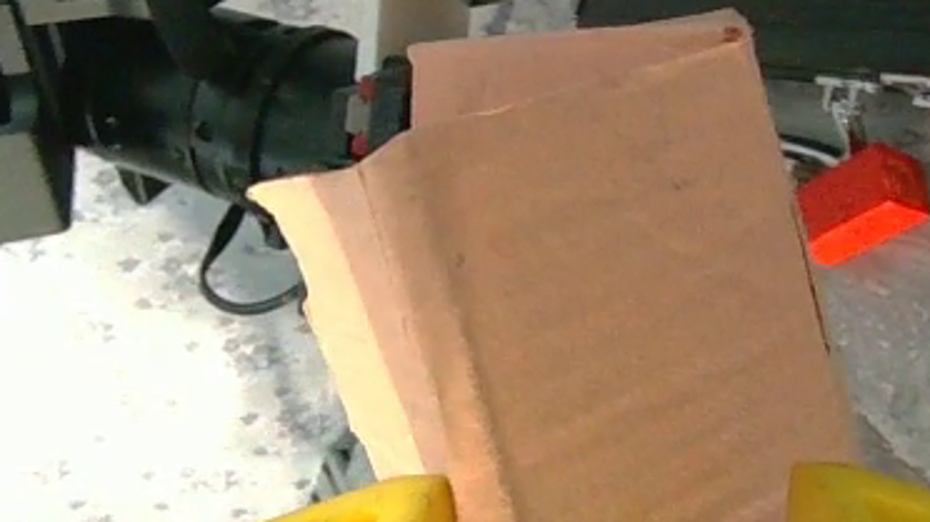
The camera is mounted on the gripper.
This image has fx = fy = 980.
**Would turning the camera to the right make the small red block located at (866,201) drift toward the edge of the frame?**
no

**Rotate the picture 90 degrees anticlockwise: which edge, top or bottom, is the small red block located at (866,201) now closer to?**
top

